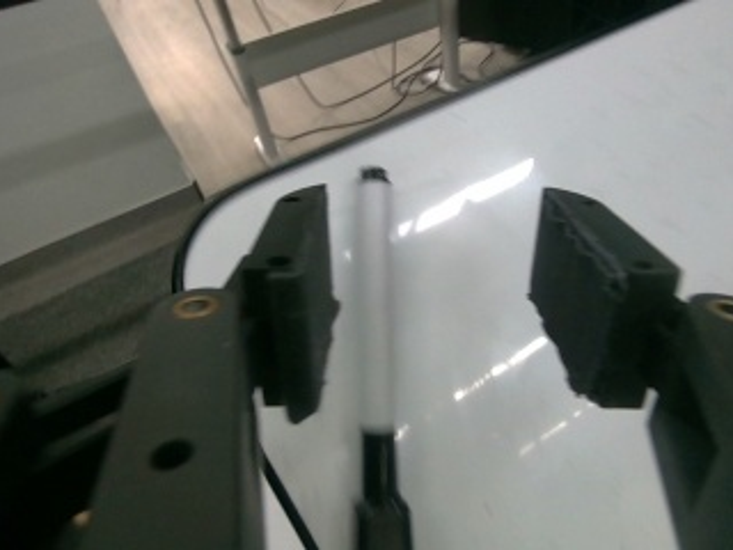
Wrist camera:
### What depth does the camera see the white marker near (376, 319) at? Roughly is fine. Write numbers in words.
Six inches.

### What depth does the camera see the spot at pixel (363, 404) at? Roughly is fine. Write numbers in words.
Six inches.

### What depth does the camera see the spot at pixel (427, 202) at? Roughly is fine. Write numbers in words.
Six inches.

